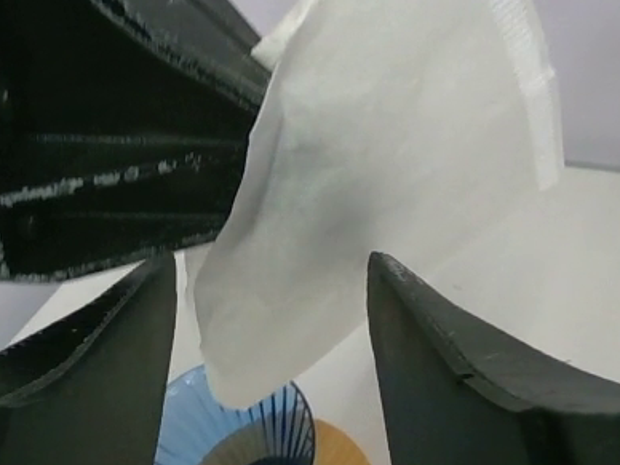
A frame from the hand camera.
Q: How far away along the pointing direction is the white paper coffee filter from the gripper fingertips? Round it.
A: 0.01 m
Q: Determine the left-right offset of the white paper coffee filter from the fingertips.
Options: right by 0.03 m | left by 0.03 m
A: right by 0.03 m
